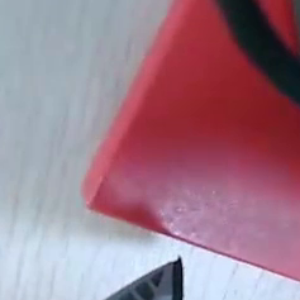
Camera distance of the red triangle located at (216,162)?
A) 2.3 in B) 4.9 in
B
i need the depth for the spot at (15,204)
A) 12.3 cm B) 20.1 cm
A
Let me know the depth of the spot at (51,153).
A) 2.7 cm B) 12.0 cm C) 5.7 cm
B
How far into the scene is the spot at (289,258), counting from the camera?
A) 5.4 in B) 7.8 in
A
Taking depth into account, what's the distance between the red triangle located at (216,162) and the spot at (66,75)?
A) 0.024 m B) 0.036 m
B
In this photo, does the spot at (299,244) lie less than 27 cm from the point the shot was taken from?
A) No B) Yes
B
